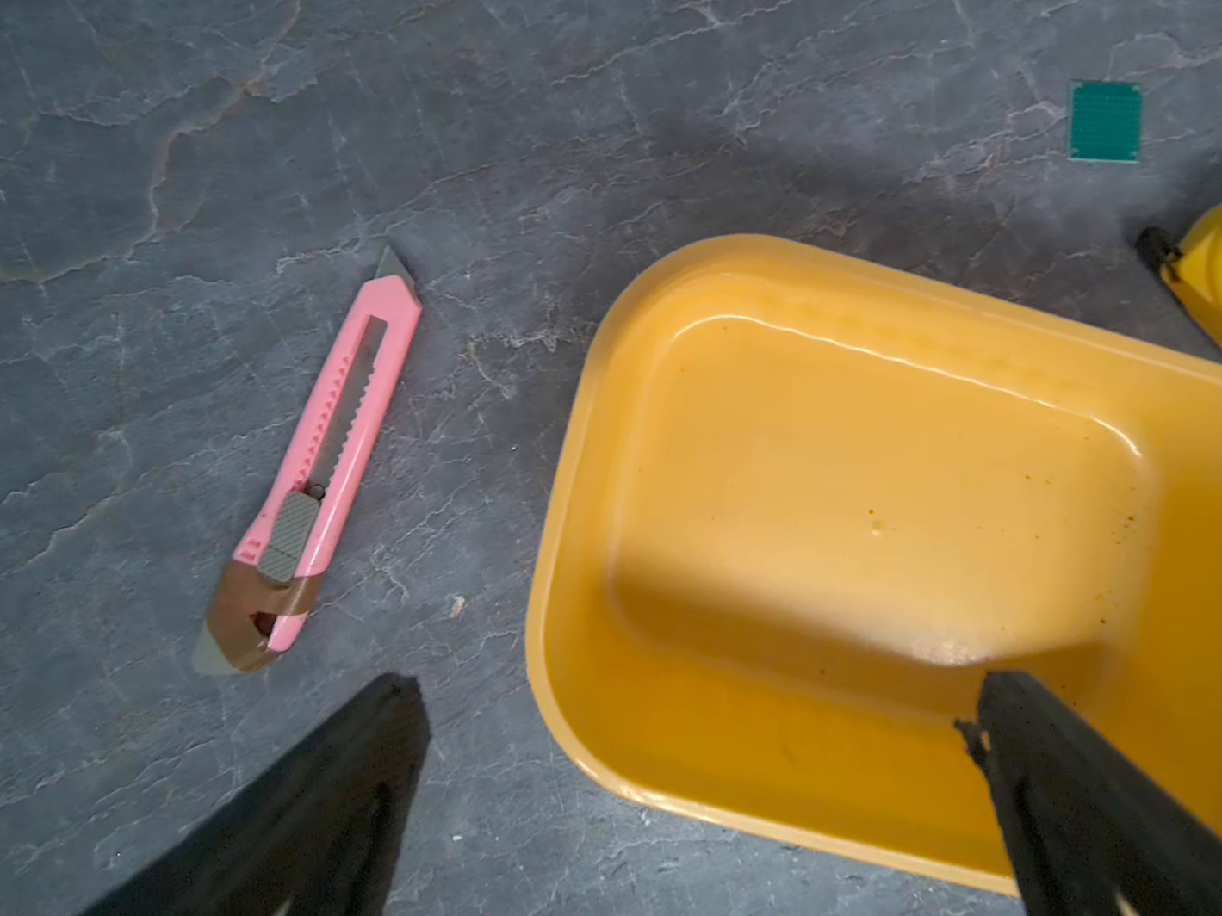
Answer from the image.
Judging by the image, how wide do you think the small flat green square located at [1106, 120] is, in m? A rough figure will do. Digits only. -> 0.03
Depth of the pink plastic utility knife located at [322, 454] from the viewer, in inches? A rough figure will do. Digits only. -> 9
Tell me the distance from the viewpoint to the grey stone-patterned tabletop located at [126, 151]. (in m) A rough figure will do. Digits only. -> 0.22
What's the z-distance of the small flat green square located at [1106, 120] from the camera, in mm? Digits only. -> 237
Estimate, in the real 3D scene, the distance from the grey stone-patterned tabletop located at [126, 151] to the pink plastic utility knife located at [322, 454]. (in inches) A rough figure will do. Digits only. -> 5
